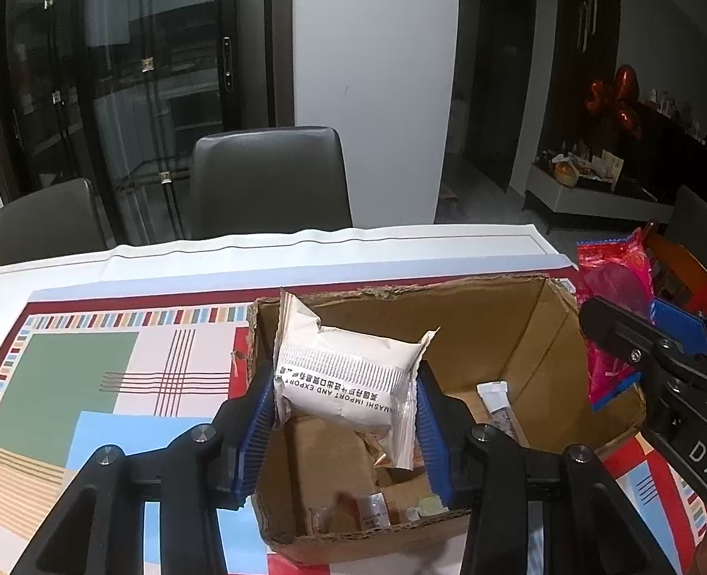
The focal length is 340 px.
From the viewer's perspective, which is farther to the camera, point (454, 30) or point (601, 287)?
point (454, 30)

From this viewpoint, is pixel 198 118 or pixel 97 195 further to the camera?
pixel 97 195

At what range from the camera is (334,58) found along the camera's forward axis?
975 millimetres

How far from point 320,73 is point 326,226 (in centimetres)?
63.0

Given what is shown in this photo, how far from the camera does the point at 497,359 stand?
29.9cm

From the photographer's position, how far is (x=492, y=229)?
604 mm

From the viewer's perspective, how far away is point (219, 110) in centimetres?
113.2

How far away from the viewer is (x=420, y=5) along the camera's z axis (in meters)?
0.867

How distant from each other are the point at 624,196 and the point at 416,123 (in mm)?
1949

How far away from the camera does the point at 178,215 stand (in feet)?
4.553

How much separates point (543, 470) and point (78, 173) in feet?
6.067

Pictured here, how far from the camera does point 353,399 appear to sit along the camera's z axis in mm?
99

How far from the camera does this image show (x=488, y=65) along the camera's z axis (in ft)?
8.185

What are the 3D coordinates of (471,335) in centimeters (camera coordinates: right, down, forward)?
(9.8, 4.0, 26.7)

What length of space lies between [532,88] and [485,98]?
2.635 ft

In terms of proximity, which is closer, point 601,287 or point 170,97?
point 601,287

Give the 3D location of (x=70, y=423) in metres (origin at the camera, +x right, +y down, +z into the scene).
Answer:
(-0.314, 0.154, 0.256)

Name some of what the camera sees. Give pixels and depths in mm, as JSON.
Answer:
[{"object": "open cardboard box", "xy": [490, 316], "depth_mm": 258}, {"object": "white snack packet", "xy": [347, 377], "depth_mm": 101}]
